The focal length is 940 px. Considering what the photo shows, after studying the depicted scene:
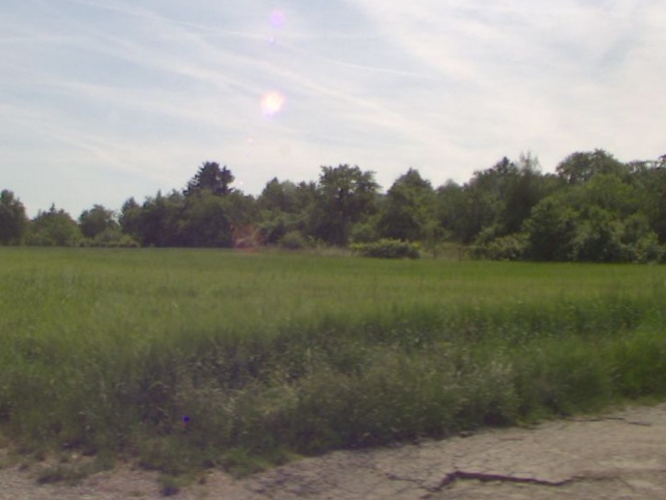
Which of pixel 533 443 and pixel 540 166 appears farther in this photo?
pixel 540 166

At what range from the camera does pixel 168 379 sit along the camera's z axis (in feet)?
25.2

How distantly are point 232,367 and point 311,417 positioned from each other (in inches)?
43.2

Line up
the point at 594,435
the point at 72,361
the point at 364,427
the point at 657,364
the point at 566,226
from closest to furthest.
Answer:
1. the point at 364,427
2. the point at 594,435
3. the point at 72,361
4. the point at 657,364
5. the point at 566,226

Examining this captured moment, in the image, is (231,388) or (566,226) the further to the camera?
(566,226)

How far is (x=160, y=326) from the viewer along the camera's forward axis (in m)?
8.67

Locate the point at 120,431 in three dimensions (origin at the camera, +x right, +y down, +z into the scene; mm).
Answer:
(-1608, 1315, 6975)

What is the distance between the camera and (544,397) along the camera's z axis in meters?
8.51

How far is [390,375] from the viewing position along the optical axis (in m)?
7.60

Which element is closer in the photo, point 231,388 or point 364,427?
point 364,427

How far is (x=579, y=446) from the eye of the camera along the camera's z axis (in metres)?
7.24

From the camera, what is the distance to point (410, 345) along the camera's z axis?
27.9 feet

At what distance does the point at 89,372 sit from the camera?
785 cm

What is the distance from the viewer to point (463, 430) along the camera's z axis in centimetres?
762

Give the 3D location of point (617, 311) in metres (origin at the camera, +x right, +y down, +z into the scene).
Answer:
(3.22, 0.69, 11.39)

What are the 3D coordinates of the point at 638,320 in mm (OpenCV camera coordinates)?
(3549, 800, 11718)

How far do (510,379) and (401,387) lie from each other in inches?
51.2

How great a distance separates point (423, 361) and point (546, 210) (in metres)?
66.7

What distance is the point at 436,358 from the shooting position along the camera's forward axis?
8.77 m

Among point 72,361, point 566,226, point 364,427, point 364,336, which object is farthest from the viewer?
point 566,226

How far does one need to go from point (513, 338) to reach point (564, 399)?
114 centimetres

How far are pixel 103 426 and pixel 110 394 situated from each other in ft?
1.18

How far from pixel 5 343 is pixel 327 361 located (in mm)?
3697
